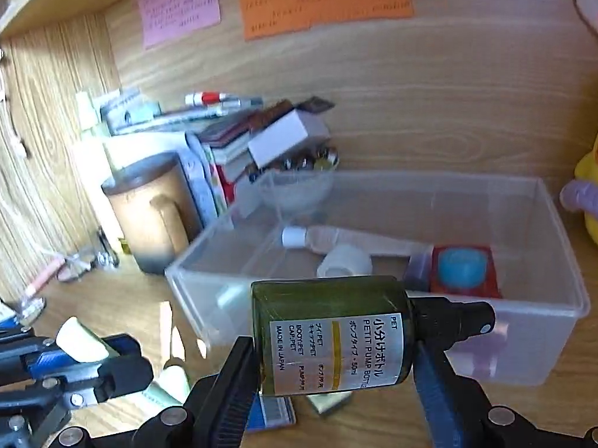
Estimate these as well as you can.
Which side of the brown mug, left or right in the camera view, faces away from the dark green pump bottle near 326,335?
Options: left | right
left
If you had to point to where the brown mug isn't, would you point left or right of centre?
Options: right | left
right
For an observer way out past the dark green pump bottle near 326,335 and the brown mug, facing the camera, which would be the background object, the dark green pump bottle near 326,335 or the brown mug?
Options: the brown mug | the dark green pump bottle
the dark green pump bottle
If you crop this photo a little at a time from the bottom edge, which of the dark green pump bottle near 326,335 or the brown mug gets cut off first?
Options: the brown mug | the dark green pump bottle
the dark green pump bottle
